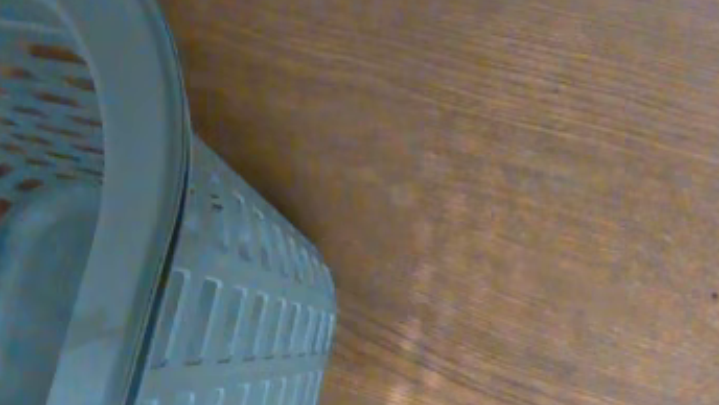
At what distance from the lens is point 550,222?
0.40 metres

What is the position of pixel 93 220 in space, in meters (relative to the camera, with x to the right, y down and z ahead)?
(-0.168, 0.013, 0.449)

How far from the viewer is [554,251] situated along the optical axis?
39.2 centimetres

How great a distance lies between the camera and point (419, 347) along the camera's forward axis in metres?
0.40

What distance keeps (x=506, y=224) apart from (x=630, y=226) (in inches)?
2.83

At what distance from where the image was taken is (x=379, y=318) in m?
0.41

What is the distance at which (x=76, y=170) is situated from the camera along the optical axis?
0.42 metres

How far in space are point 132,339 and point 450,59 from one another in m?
0.34

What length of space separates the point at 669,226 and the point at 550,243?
6.9 cm

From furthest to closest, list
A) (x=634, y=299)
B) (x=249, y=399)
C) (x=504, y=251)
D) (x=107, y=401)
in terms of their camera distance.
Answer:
(x=504, y=251), (x=634, y=299), (x=249, y=399), (x=107, y=401)

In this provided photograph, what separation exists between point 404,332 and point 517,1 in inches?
8.70

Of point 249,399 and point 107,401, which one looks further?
point 249,399

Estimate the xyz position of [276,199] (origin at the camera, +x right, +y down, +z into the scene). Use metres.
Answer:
(-0.052, -0.001, 0.450)

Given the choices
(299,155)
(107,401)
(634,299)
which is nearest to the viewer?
(107,401)

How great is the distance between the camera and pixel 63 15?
0.16m

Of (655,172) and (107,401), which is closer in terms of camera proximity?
(107,401)

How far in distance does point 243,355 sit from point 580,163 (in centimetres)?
24.6

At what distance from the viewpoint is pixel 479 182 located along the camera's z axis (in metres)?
0.41

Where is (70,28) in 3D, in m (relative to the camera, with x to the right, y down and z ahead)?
(-0.061, -0.037, 0.155)

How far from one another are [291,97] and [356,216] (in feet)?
0.31

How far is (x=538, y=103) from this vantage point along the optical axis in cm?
41.6

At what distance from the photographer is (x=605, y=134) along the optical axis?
0.40m

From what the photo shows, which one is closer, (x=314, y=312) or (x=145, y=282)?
(x=145, y=282)
